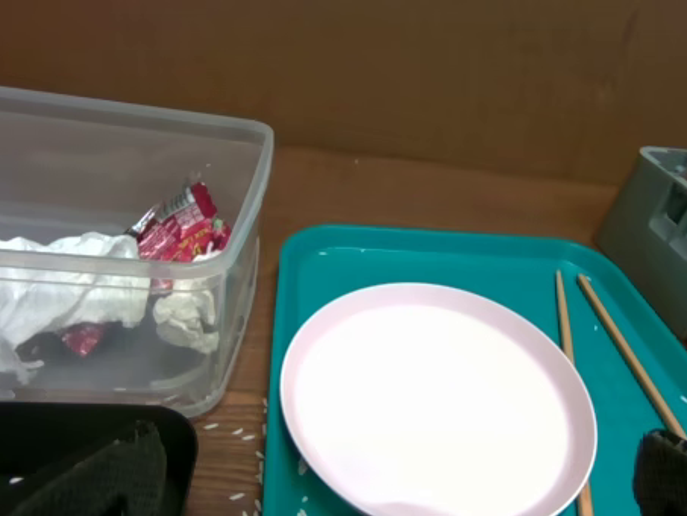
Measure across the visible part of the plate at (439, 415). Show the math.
True span ≈ 18.3 cm
Edge pixels: (281, 394), (593, 417)
Apparent span = sqrt((593 - 281)^2 + (417 - 394)^2) = 313 px
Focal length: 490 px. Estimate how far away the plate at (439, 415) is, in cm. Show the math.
Distance from the camera = focal length * true span / apparent span = 490 * 18.3 / 313 = 28.6 cm
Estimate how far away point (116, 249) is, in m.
0.282
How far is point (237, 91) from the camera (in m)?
0.553
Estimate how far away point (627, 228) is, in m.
0.482
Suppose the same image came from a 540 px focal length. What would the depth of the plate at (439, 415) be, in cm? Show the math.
Distance from the camera = focal length * true span / apparent span = 540 * 18.3 / 313 = 31.6 cm
